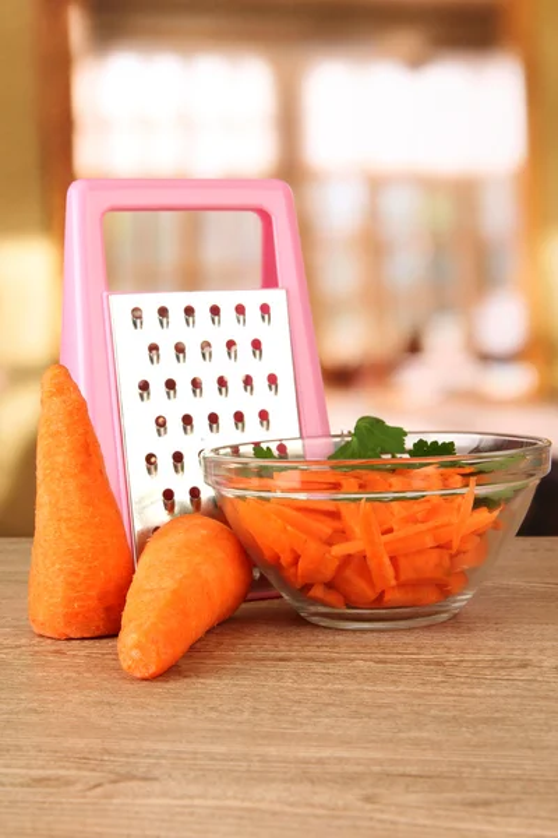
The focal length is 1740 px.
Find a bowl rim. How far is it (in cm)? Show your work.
Pixel: (375, 461)
Edges: (200, 456), (551, 444)
Apparent size = √((551 − 200)² + (456 − 444)²) = 351 px
True size ≈ 16.3 cm
Distance = focal length × true size ÷ apparent size = 1740 × 16.3 ÷ 351 = 80.8 cm
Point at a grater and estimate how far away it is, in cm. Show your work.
Pixel: (186, 348)
Edges: (191, 180), (253, 597)
Apparent size = √((253 − 191)² + (597 − 180)²) = 422 px
True size ≈ 21.9 cm
Distance = focal length × true size ÷ apparent size = 1740 × 21.9 ÷ 422 = 90.3 cm
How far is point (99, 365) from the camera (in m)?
0.882
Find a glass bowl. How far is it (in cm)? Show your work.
Pixel: (377, 521)
Edges: (232, 527), (522, 518)
Apparent size = √((522 − 232)² + (527 − 518)²) = 290 px
True size ≈ 12.9 cm
Distance = focal length × true size ÷ apparent size = 1740 × 12.9 ÷ 290 = 77.4 cm
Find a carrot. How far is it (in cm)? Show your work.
Pixel: (76, 524)
Edges: (59, 365), (84, 636)
Apparent size = √((84 − 59)² + (636 − 365)²) = 272 px
True size ≈ 12.3 cm
Distance = focal length × true size ÷ apparent size = 1740 × 12.3 ÷ 272 = 78.7 cm
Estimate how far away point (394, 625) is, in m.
0.789
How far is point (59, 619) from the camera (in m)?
0.783
